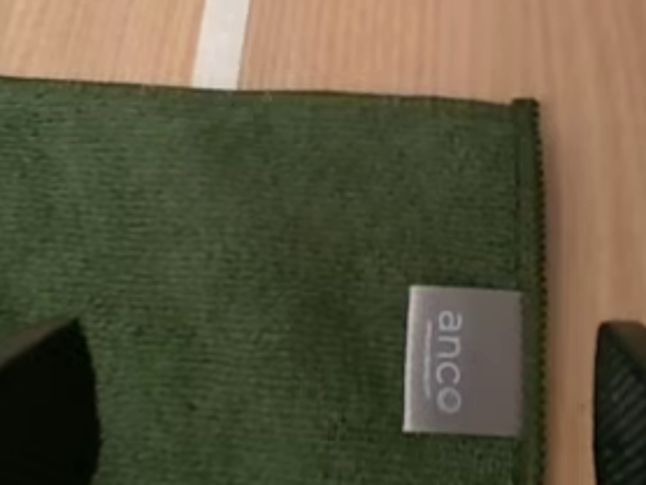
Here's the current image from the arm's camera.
Tell me the distance from the camera to the small grey label. (in cm) 20.1
will need to grip the small grey label, how wide is it
(in cm) 2.6
